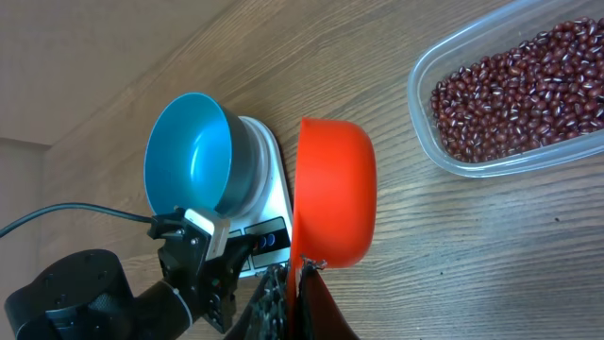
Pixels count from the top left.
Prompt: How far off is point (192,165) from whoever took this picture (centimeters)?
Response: About 44.6cm.

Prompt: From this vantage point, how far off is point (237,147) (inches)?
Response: Looks like 13.2in.

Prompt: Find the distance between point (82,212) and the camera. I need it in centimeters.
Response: Roughly 71.9cm from the viewpoint.

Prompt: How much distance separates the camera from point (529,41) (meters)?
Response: Depth: 0.255m.

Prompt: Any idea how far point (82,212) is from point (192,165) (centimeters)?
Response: ~46.3cm

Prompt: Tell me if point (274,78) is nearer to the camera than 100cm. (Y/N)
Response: Y

